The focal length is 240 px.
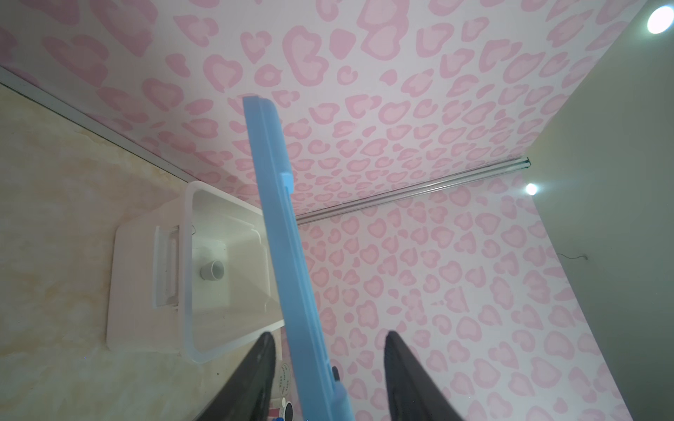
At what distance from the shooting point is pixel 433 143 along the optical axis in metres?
0.67

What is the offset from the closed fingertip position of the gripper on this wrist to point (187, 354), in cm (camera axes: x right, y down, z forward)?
(-16.6, 11.0, 18.6)

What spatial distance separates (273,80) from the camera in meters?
0.41

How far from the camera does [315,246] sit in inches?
37.67

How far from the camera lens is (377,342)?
807 mm

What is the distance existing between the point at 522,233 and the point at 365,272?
53.2 cm

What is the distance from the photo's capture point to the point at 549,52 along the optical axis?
0.46 metres

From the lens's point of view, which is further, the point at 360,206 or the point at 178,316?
the point at 360,206

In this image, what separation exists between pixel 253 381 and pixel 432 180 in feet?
3.00

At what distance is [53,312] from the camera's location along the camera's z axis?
30.1 cm

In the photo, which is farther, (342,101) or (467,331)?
(467,331)

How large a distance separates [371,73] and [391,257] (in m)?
0.61

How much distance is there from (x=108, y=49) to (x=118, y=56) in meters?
0.01

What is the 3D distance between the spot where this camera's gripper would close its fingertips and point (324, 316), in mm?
844

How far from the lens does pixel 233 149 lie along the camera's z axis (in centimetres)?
55.4

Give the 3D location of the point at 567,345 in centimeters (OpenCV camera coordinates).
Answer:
(68.9, 36.3, 67.5)

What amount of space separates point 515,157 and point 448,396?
0.76 meters

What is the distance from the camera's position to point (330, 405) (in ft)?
0.25

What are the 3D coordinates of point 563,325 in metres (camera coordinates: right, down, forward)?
(0.693, 0.315, 0.688)

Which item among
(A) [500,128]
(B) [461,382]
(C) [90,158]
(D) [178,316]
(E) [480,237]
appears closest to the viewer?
(D) [178,316]

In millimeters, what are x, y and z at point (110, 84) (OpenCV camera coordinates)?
(-339, -183, 366)

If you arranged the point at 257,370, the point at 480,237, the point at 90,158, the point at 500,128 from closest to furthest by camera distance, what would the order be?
the point at 257,370
the point at 90,158
the point at 500,128
the point at 480,237

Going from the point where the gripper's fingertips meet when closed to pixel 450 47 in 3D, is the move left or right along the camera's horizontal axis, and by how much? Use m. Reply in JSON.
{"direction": "right", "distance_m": 0.222}

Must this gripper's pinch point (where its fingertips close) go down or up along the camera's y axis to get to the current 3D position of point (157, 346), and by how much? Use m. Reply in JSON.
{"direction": "down", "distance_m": 0.117}

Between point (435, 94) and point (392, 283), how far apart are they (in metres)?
0.58

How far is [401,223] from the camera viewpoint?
34.94 inches

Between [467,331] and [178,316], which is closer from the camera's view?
[178,316]
